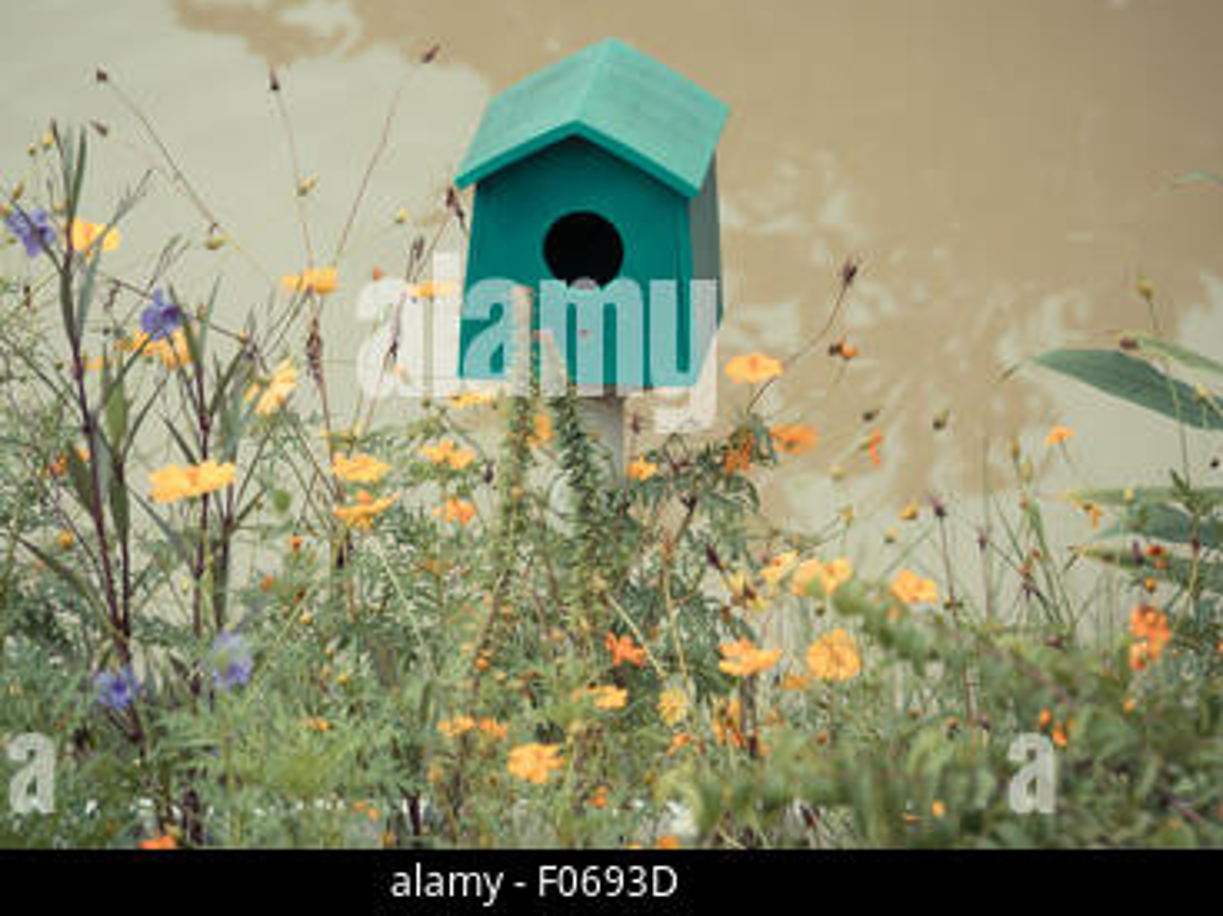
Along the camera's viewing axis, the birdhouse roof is 117 cm out.
